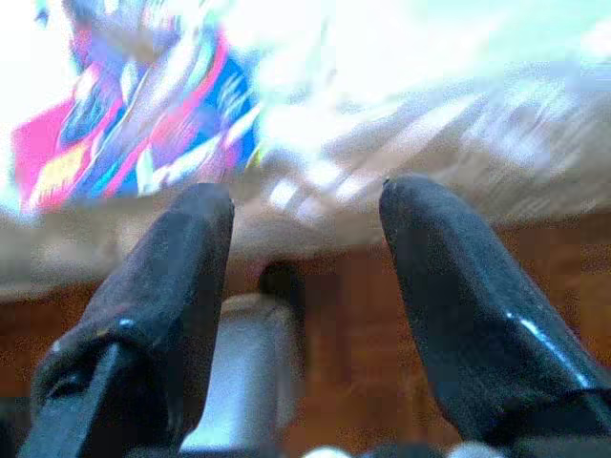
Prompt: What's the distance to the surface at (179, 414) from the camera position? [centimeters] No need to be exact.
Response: 6

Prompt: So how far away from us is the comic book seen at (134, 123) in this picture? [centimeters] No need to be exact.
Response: 24

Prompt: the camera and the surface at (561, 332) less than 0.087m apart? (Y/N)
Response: Y.

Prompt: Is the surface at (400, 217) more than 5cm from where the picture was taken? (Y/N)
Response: Y.

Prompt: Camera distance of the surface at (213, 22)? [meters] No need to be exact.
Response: 0.23

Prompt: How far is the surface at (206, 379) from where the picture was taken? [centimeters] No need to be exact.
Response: 7

